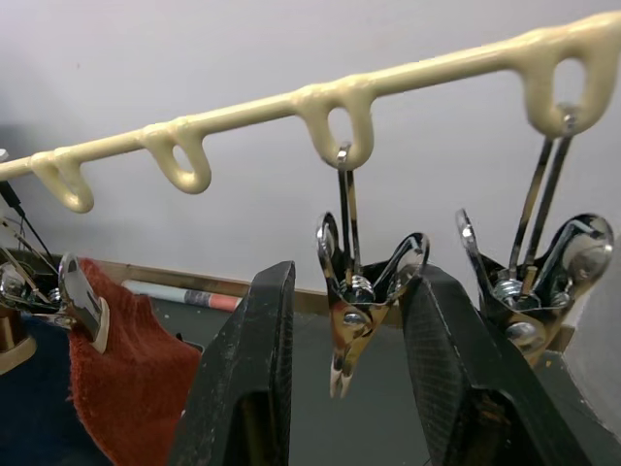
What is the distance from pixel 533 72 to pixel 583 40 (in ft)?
0.04

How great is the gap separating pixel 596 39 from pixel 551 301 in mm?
54

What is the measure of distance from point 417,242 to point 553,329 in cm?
3.7

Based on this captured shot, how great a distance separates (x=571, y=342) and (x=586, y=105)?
3.523ft

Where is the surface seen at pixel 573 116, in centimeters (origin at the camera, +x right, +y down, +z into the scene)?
(5.6, -2.4, 7.9)

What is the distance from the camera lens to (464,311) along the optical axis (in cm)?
7.3

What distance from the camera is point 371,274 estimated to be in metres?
0.09

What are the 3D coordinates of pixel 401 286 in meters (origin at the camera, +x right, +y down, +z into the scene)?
(0.021, 0.013, 0.088)

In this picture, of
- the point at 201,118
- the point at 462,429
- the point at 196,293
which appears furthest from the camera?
the point at 196,293

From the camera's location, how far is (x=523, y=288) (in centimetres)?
8.6

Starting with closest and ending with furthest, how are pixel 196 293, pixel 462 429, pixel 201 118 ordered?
pixel 462 429 < pixel 201 118 < pixel 196 293

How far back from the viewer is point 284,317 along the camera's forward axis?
0.07 m

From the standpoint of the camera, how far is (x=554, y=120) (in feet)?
0.26

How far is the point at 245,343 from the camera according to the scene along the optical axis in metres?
0.07

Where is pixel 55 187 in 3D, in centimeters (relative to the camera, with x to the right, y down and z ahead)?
(-7.4, -1.2, 10.8)

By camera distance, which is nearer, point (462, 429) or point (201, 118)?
point (462, 429)

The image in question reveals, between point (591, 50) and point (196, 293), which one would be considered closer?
point (591, 50)

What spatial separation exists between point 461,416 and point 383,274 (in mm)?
36

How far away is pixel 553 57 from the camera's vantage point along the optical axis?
68mm

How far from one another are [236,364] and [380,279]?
0.136 ft

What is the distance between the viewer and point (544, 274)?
86 mm

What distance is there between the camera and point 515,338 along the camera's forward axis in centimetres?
8.5
